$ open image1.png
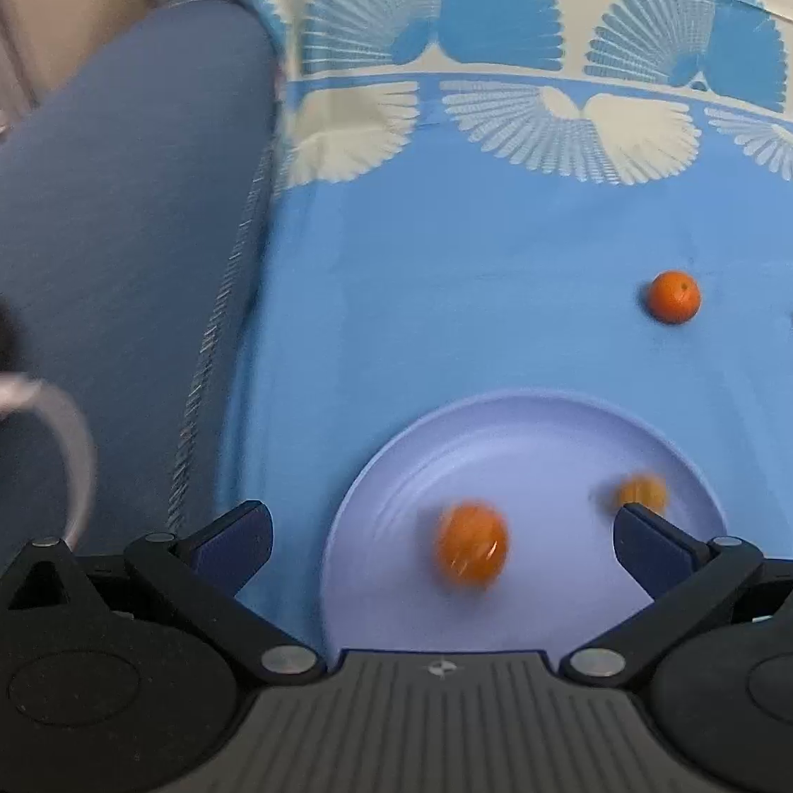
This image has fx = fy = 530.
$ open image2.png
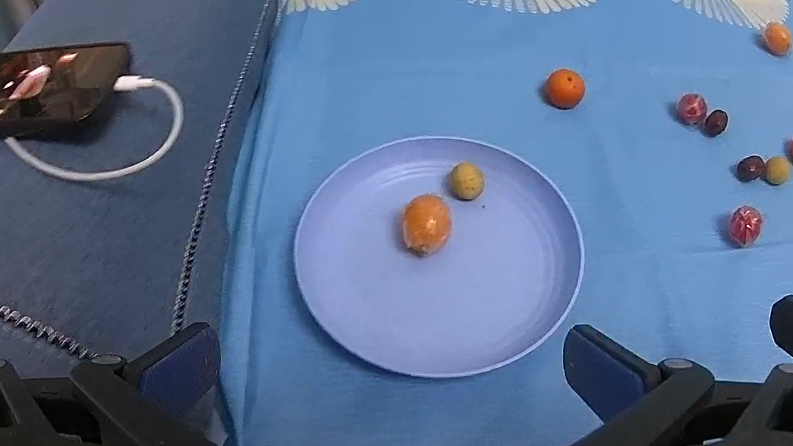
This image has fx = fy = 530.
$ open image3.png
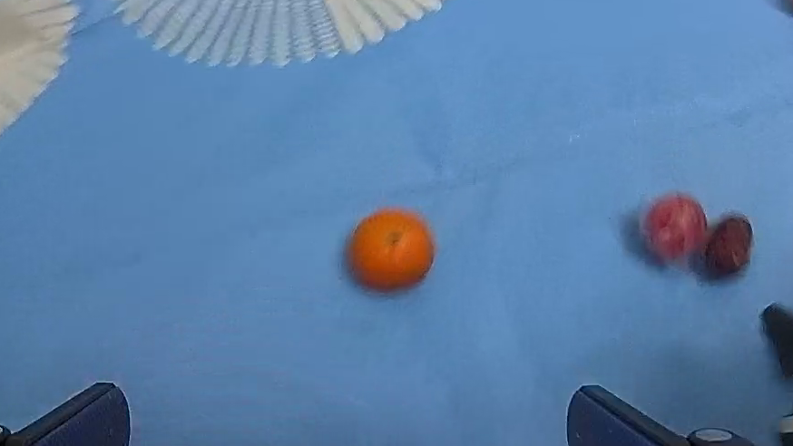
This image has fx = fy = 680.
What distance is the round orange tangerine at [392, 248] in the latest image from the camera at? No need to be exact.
About 30 cm from the camera.
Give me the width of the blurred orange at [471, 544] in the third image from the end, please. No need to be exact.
It measures about 4 cm.
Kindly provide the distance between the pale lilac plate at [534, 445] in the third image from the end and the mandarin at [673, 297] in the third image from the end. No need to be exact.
16 cm
